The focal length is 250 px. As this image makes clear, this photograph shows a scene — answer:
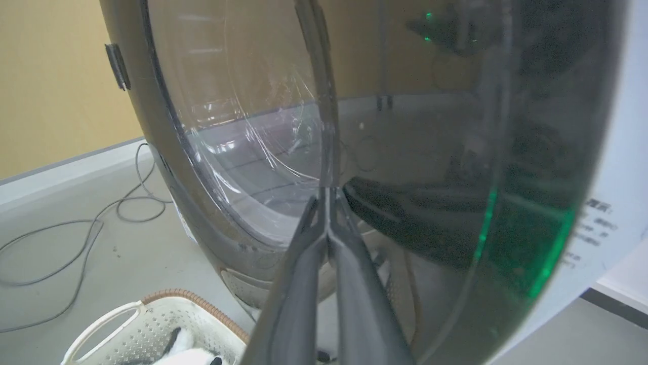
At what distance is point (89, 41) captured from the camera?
728mm

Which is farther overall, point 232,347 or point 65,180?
point 65,180

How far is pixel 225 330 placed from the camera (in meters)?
0.394

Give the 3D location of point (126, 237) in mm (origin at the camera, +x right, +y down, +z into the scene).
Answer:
(-550, 157, 676)

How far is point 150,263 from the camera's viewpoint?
618mm

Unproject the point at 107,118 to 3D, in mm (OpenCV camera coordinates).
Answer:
(-771, -222, 855)

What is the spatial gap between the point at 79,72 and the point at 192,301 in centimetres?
84.6

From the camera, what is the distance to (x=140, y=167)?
942 millimetres

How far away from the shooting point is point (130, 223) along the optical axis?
28.26 inches

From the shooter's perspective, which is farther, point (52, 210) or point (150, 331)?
point (52, 210)

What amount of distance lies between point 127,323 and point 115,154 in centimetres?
80.4

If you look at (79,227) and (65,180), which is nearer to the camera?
(79,227)

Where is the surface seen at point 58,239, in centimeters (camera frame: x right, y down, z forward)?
(-73.4, 16.0, 65.0)

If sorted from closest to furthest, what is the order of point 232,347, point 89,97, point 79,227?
point 232,347
point 79,227
point 89,97

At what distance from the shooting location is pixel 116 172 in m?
0.905

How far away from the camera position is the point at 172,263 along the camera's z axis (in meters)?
0.624

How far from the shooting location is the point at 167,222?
2.396ft

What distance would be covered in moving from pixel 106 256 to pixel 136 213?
0.158 m

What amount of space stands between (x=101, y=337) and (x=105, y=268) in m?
0.191

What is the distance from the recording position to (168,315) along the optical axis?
0.427 meters

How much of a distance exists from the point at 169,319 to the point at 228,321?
139 mm

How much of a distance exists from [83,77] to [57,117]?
153mm

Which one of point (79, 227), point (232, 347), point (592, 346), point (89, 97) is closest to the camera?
point (232, 347)
